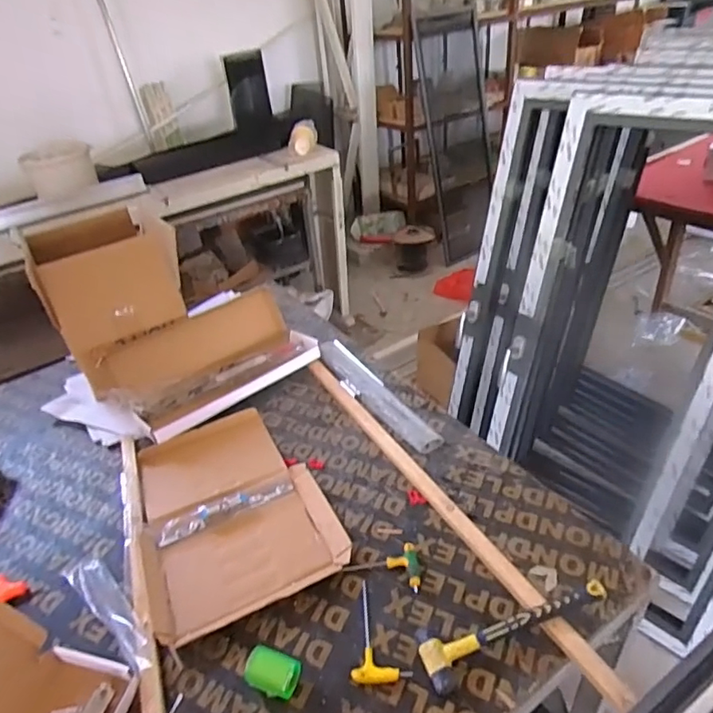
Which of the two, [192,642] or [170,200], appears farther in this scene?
[170,200]

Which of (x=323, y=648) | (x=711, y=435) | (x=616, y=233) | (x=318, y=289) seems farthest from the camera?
(x=318, y=289)

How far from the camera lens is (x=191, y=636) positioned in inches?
29.36

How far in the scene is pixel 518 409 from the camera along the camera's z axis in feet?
5.530

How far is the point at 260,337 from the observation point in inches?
51.20

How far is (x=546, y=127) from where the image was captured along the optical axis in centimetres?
156.7

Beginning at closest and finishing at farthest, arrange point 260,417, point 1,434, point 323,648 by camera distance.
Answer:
point 323,648 → point 260,417 → point 1,434

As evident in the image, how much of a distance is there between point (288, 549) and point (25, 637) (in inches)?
15.00

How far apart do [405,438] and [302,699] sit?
1.560ft

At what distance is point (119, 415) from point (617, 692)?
98.8 cm

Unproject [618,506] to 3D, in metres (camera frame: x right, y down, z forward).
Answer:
(0.923, 0.529, 1.891)

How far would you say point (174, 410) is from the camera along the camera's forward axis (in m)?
1.143

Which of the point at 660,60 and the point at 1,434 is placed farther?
the point at 660,60

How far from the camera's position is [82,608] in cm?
80.0

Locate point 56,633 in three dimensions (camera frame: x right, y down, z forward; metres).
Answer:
(-0.439, 0.406, 0.765)

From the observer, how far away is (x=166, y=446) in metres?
1.065

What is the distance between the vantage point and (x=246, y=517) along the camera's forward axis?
0.914 m

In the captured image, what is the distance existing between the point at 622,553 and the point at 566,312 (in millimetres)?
1087

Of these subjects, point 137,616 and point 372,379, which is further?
point 372,379

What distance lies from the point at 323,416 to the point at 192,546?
14.34 inches

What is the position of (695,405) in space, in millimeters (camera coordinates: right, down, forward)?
(851, 125, 1359)

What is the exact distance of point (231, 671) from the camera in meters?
0.712

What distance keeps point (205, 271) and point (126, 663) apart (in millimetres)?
1884
